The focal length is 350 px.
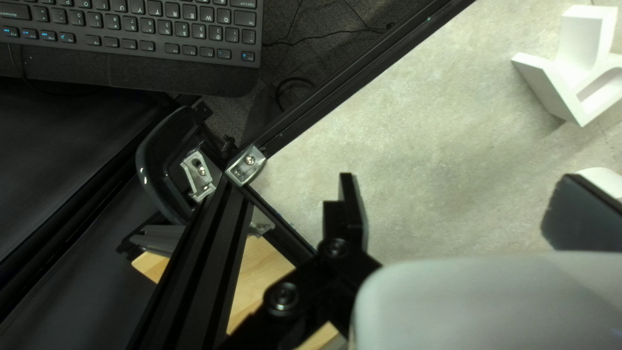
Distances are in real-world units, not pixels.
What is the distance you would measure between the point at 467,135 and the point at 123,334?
1.821ft

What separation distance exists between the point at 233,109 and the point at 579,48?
1.072 meters

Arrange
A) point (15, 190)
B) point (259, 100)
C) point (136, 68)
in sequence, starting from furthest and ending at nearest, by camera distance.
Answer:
point (259, 100) → point (15, 190) → point (136, 68)

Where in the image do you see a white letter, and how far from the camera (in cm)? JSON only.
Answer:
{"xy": [576, 77], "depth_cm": 25.3}

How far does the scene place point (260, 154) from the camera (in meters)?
0.304

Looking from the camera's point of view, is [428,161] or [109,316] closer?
[428,161]

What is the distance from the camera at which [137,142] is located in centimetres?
86.5

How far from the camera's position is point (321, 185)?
32.4 cm

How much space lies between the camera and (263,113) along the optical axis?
92.9cm

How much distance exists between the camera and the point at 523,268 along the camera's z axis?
0.256 ft

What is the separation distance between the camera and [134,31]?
0.401 metres

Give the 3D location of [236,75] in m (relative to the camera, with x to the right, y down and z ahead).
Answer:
(-0.095, -0.125, 0.435)

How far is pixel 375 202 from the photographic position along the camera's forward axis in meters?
0.336

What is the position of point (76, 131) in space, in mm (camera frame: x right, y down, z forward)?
(-516, -96, 759)

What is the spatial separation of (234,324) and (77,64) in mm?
367

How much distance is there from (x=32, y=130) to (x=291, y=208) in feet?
2.088

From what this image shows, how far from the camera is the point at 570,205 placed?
0.137 metres

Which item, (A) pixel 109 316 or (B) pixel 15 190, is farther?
(B) pixel 15 190

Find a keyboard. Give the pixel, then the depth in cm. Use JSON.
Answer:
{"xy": [130, 32], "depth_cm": 40.1}
